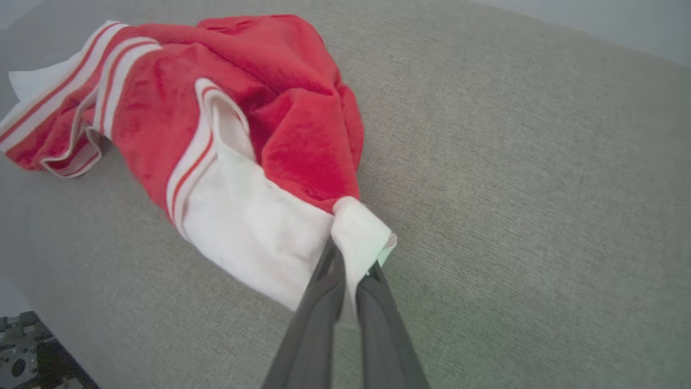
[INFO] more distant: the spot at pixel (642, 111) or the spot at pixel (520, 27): the spot at pixel (520, 27)
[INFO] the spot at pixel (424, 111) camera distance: 8.2 inches
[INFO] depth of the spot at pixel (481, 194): 7.0 inches
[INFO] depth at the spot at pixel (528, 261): 6.3 inches
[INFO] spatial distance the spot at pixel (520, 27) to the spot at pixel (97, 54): 15.4 inches
